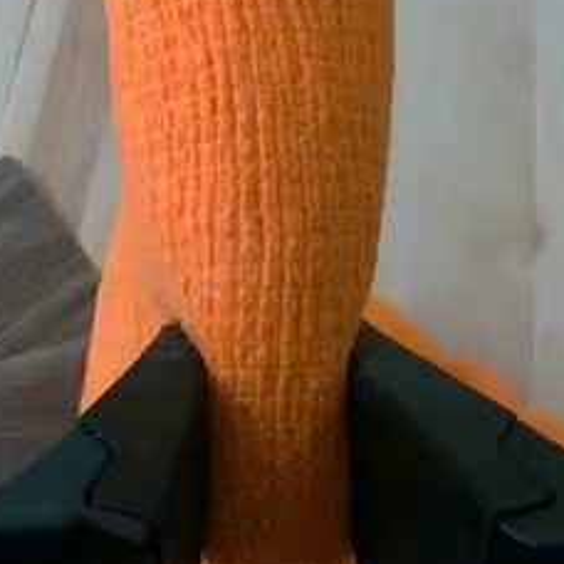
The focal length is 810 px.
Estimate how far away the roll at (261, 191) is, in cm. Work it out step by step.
True size ≈ 3.3 cm
Opposite edges: (123, 189), (385, 193)
Apparent size = √((385 − 123)² + (193 − 189)²) = 262 px
Distance = focal length × true size / apparent size = 810 × 3.3 / 262 = 10.2 cm
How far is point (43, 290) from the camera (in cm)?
31.5
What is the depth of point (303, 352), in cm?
9.1
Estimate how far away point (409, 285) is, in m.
0.31
